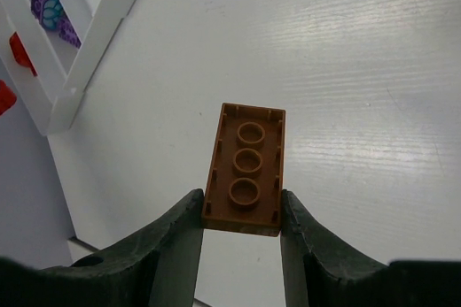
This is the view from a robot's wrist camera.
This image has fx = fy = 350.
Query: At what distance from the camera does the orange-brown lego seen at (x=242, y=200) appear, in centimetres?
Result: about 14.8 cm
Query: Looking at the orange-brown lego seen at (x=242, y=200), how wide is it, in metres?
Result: about 0.032 m
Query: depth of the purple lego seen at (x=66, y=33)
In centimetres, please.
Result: about 48.6 cm
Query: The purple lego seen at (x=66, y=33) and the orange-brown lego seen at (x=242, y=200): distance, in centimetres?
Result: about 46.7 cm
